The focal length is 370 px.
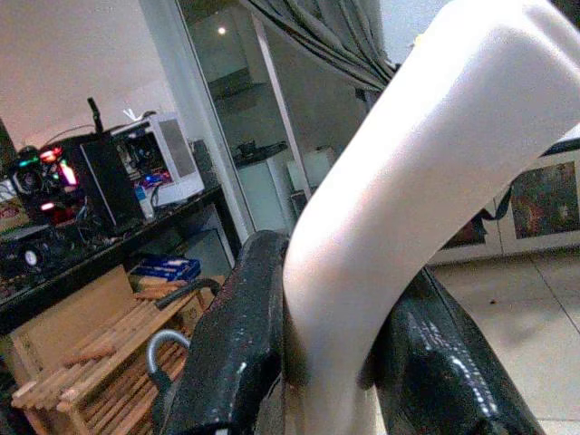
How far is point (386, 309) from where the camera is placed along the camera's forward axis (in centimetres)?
6.4

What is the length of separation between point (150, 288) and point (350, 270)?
1.388 meters

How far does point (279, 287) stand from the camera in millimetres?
66

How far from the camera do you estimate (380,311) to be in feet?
0.209

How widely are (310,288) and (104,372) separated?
42.44 inches

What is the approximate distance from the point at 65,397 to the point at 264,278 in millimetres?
1062

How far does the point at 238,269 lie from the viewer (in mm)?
72

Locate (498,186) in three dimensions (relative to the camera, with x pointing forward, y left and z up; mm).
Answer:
(61, -35, 4)

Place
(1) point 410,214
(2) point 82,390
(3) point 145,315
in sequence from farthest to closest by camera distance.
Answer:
1. (3) point 145,315
2. (2) point 82,390
3. (1) point 410,214

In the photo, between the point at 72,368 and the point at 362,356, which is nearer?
the point at 362,356

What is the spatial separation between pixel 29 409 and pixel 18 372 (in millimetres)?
108

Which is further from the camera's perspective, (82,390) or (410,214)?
(82,390)

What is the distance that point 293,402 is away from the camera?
0.244 feet

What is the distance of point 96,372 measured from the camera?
94.4cm

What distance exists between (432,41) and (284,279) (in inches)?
1.92

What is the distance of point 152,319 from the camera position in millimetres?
1126

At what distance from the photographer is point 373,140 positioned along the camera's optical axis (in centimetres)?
6.1

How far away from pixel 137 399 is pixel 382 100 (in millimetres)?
1254

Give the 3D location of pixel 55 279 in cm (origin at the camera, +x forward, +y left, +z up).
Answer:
(111.9, 71.0, -20.5)

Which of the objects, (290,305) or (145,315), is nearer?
(290,305)

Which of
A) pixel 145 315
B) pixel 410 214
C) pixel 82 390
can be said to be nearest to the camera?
pixel 410 214

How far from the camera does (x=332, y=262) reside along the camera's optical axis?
0.203 ft

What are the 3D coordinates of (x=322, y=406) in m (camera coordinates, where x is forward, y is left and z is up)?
(0.074, -0.007, -0.039)
